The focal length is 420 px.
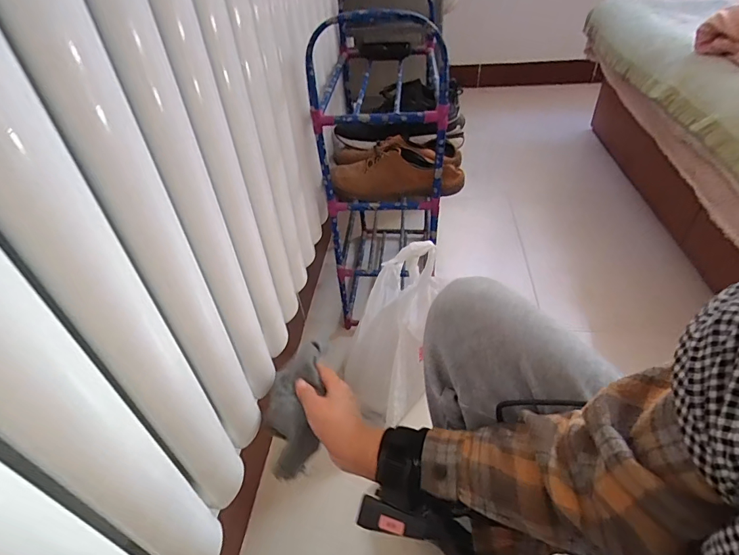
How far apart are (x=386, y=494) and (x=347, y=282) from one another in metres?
0.57

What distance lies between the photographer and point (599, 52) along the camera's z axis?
187.6cm

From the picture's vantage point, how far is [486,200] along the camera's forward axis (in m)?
1.52

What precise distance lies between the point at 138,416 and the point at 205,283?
0.14 m

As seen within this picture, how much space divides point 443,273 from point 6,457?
107.0 cm

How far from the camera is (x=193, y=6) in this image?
0.37 meters

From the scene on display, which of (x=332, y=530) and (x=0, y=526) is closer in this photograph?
(x=0, y=526)

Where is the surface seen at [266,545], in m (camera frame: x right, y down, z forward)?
(-0.168, 0.437, 0.683)

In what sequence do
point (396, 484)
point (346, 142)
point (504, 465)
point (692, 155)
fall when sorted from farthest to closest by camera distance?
point (692, 155) > point (346, 142) > point (396, 484) > point (504, 465)

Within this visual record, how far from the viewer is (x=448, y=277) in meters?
1.21

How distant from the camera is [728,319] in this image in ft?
0.75

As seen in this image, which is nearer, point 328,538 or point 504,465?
point 504,465

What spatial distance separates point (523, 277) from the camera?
1239 millimetres

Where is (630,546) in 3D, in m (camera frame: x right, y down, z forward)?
(0.168, 0.174, 0.270)

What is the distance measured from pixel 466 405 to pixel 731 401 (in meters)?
0.24

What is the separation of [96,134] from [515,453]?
1.311ft

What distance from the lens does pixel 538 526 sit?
1.111ft

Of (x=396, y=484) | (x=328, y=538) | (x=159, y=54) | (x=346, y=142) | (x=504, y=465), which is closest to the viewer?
(x=159, y=54)

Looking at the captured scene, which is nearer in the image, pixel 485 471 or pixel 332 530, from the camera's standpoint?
pixel 485 471

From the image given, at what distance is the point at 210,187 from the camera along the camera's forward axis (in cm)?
41.2

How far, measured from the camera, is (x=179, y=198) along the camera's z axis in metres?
0.36

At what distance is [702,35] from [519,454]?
4.385 feet

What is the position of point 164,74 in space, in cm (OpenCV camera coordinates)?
(-16.5, -16.3, 33.6)
